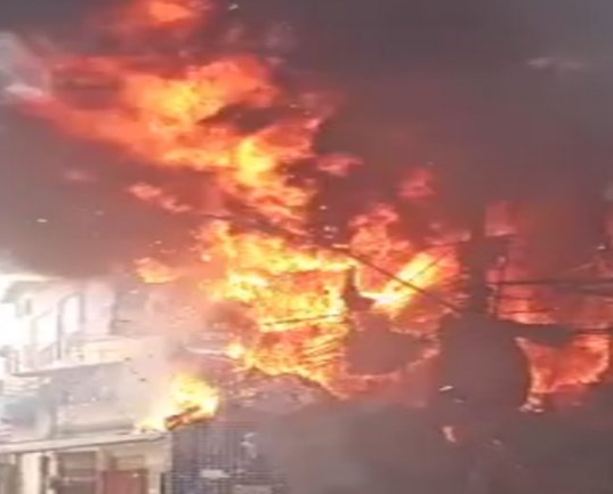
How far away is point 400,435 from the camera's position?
2849cm

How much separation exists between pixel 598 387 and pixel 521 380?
1.27 m

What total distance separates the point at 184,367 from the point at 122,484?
30.8ft

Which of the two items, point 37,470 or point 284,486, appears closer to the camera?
point 284,486

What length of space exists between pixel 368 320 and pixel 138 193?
4552mm

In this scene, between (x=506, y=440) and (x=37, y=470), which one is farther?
(x=37, y=470)

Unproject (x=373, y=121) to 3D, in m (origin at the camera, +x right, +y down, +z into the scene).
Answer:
(0.97, -1.82, 27.43)

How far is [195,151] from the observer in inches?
1039

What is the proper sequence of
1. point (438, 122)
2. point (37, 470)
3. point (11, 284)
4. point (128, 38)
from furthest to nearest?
point (37, 470), point (11, 284), point (438, 122), point (128, 38)

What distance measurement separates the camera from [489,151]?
28393 mm

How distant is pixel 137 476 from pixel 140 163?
17762 mm

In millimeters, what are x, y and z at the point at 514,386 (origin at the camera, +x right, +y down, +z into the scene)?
(3179, 2130, 28853)

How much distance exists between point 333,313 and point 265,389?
7.49ft

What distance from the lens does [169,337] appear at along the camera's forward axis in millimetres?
34083

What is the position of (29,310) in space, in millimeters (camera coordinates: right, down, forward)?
(-6558, 1511, 44617)

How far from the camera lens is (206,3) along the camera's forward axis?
22921 mm

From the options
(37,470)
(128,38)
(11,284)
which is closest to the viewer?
(128,38)

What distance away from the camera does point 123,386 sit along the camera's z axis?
41.4 metres

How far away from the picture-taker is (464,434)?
28.7 m

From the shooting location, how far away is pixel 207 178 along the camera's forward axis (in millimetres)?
27100

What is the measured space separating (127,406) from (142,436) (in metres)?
2.61

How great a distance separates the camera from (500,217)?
2945 centimetres

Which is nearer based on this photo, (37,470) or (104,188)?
(104,188)
